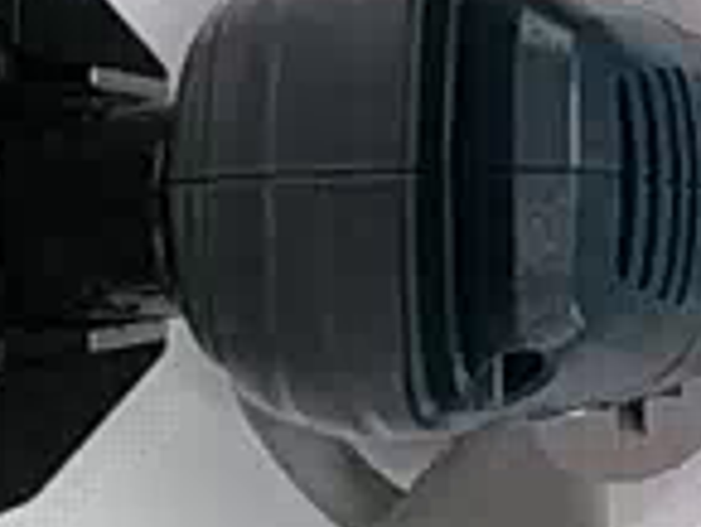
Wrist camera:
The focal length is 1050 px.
Q1. Of the two, pixel (186, 495) and pixel (413, 485), which is closest to the camera?
A1. Pixel (413, 485) is nearer the lens.

Q2. Of the two, pixel (282, 495) and pixel (679, 2), which is closest to the camera?
A2. Pixel (679, 2) is nearer the lens.

Q3. What distance separates pixel (365, 461) from the camera? A rough figure will do.
A3. I'd estimate 0.42 m.

Q4. need distance pixel (365, 461) to pixel (186, 495)
A rough figure will do.
A4. Somewhere around 0.10 m.

Q5. Measure how far pixel (282, 495) and pixel (679, 2) are from each other. A rough figure will do.
A5. Roughly 0.27 m.

